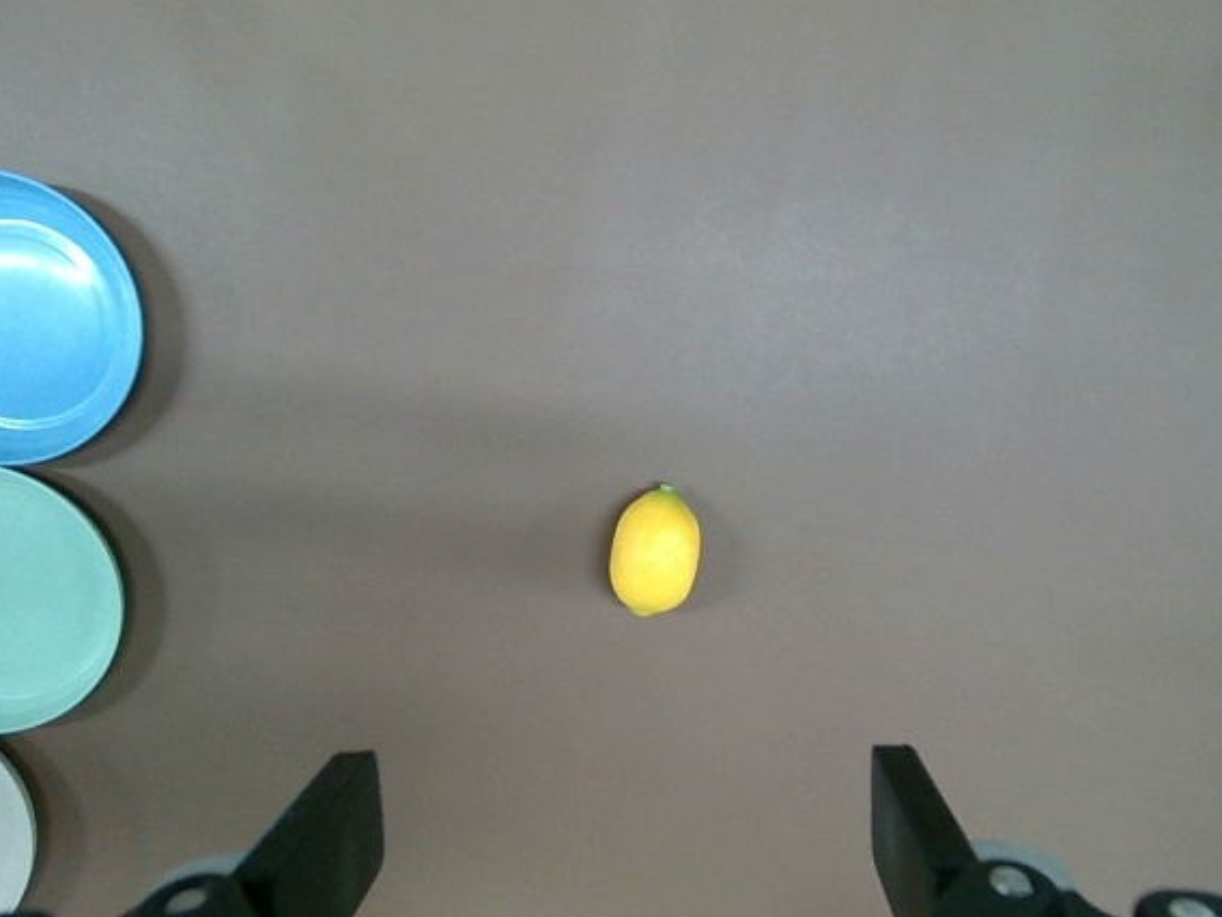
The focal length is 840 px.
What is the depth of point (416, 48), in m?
0.565
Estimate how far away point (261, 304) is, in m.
0.585
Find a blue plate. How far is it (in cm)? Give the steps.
Position in the image: (63, 291)
Edges: (65, 199), (65, 450)
Size in the image = 450 - 199 = 251 px
Actual size ≈ 17.0 cm
Distance from the camera = focal length × actual size / size in the image = 840 × 17.0 / 251 = 56.9 cm
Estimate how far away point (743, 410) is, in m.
0.605
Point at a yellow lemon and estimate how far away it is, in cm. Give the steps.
Position in the image: (657, 549)
Edges: (649, 613), (661, 485)
Size in the image = √((661 - 649)² + (613 - 485)²) = 129 px
Actual size ≈ 8.9 cm
Distance from the camera = focal length × actual size / size in the image = 840 × 8.9 / 129 = 58.0 cm
